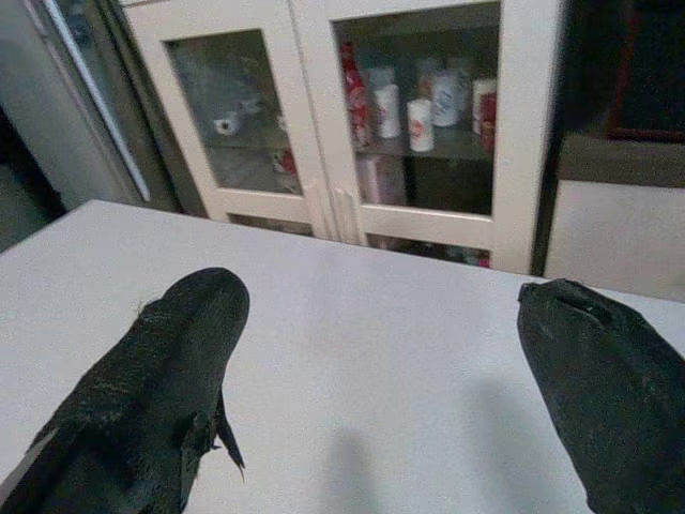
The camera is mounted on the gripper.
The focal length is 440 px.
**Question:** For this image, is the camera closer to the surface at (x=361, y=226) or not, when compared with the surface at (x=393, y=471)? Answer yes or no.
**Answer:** No

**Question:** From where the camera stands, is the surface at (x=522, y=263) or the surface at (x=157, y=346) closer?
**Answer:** The surface at (x=157, y=346)

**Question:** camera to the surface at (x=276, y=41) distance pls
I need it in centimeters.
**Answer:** 69.1cm

